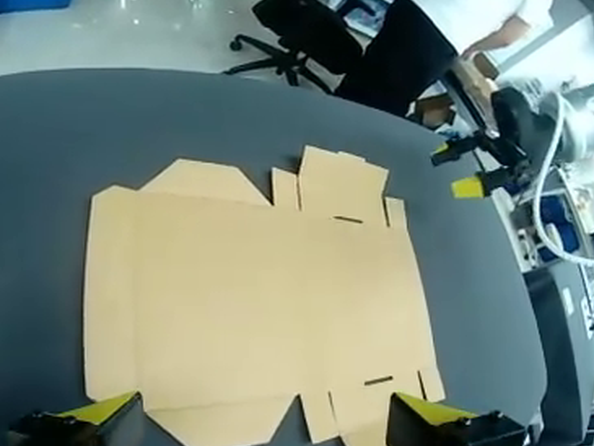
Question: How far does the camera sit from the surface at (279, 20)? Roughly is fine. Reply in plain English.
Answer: Seen from the camera, the surface at (279, 20) lies at a depth of 1.46 m.

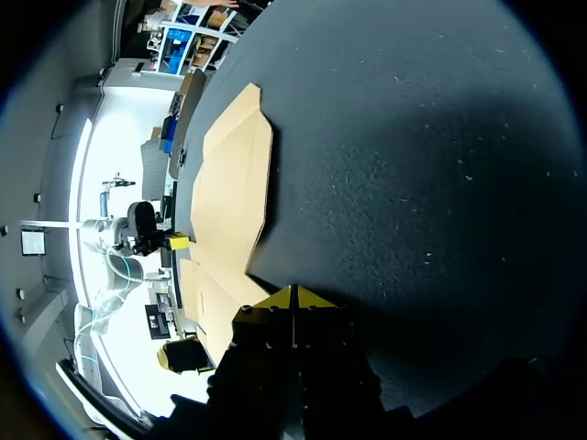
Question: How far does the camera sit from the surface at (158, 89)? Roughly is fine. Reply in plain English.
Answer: Seen from the camera, the surface at (158, 89) lies at a depth of 2.08 m.

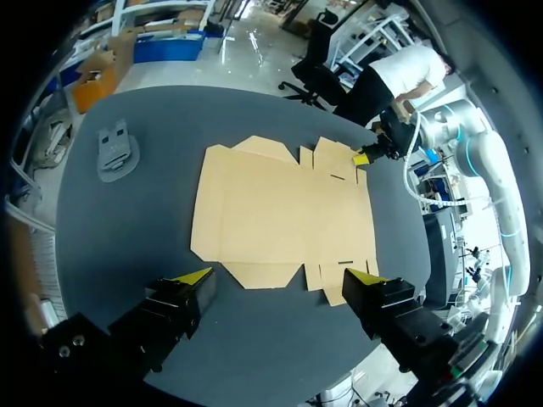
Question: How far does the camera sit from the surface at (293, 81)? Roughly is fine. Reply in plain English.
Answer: Seen from the camera, the surface at (293, 81) lies at a depth of 1.79 m.

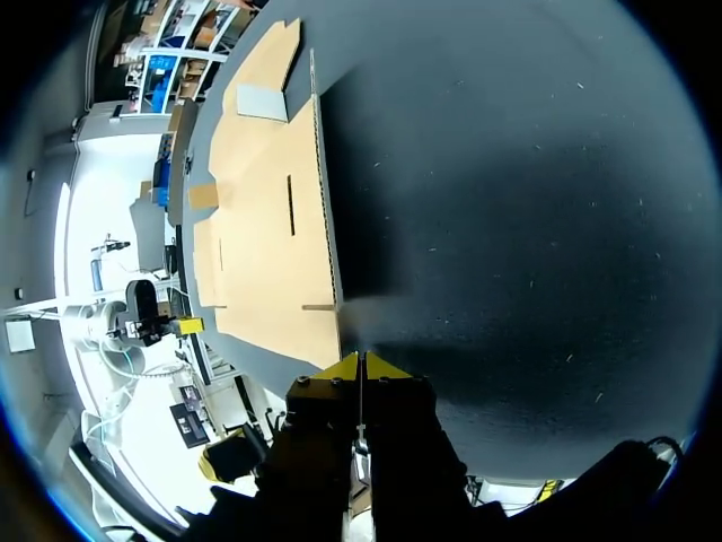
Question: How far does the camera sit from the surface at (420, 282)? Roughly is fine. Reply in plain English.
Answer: Seen from the camera, the surface at (420, 282) lies at a depth of 0.10 m.

